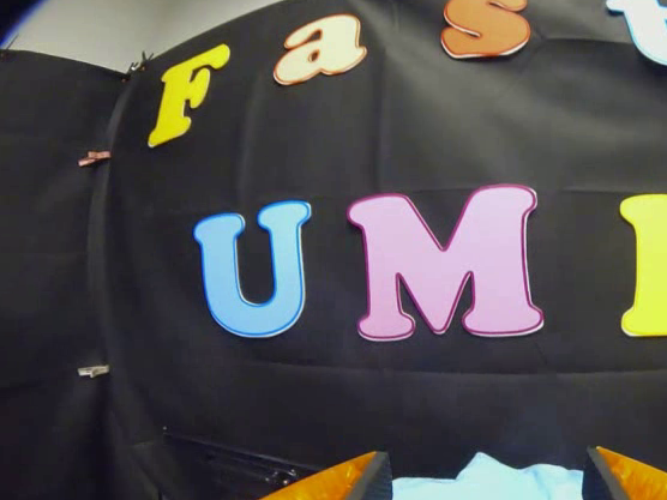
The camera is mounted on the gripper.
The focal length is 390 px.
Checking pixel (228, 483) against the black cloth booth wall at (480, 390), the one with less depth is pixel (228, 483).
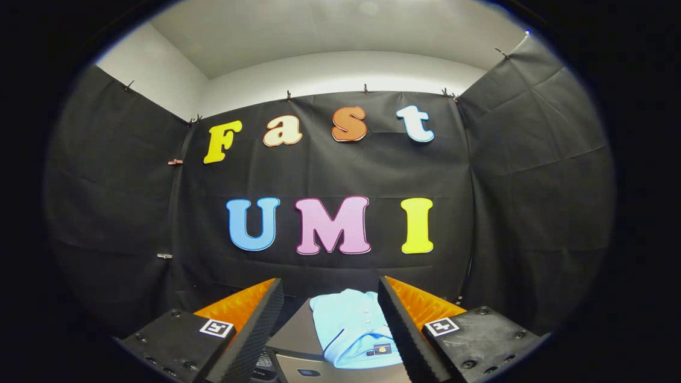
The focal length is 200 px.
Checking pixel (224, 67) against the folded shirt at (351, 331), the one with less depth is the folded shirt at (351, 331).
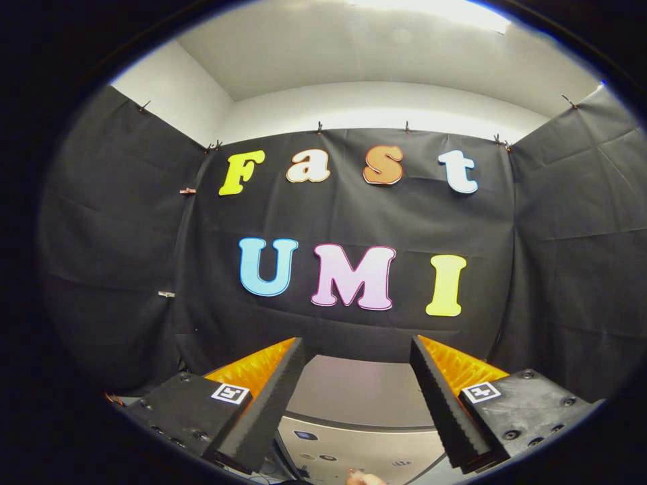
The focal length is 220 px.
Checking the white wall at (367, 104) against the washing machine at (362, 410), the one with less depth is the washing machine.
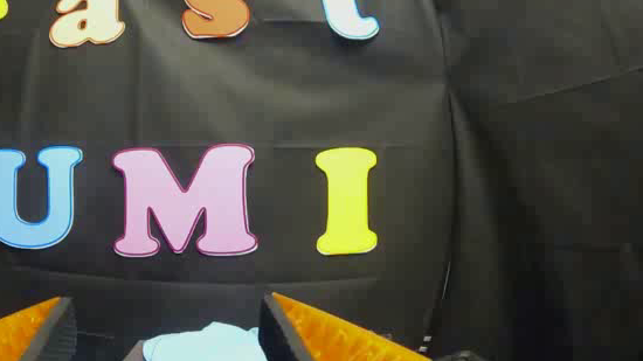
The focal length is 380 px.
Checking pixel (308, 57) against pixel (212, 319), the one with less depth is pixel (212, 319).
